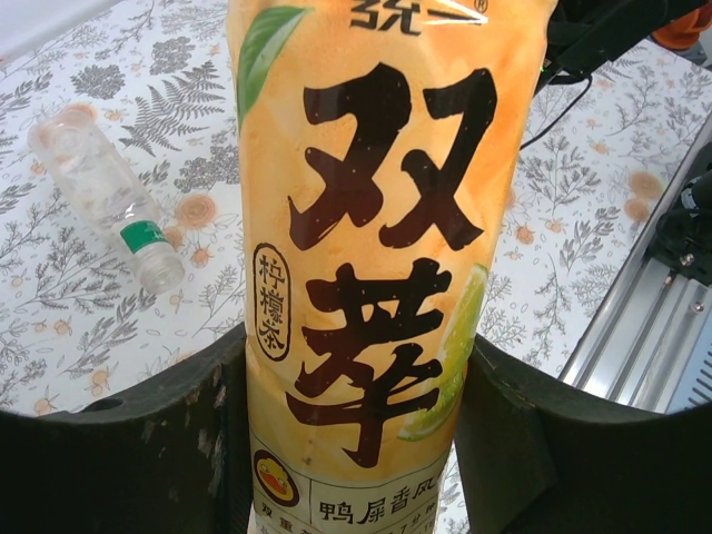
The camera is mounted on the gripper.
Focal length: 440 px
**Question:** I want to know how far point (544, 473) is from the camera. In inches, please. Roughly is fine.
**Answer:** 3 inches

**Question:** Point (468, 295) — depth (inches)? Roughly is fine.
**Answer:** 3 inches

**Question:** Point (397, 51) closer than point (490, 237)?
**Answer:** yep

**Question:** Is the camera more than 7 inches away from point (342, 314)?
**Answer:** nope

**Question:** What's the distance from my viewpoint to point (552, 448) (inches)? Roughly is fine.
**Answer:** 3 inches

